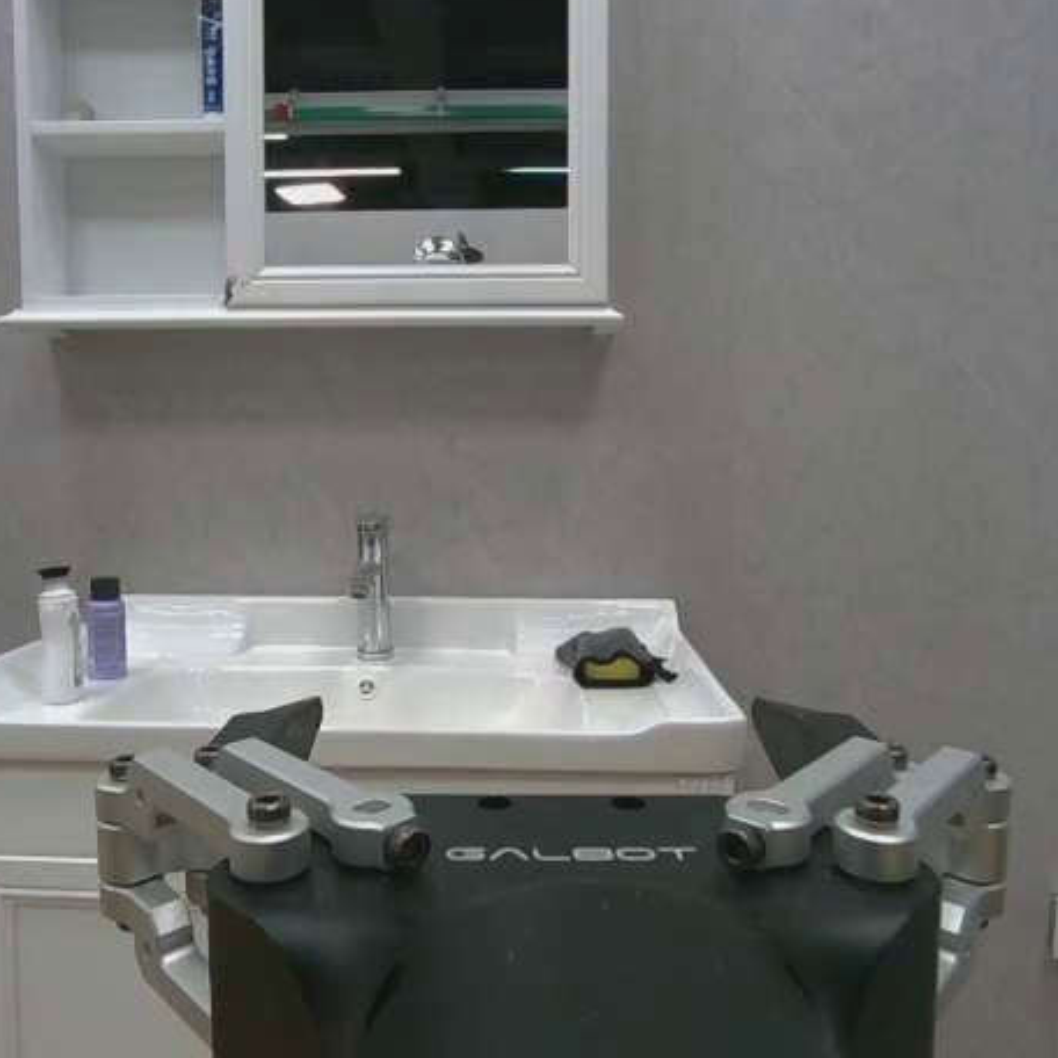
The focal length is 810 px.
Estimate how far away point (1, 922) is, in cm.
73.6
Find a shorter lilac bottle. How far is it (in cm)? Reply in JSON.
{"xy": [105, 606], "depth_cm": 94.1}
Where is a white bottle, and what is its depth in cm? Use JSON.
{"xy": [59, 616], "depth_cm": 85.1}
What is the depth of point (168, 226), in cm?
109.4
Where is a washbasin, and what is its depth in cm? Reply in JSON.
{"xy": [472, 697], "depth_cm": 97.6}
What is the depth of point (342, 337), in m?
1.099
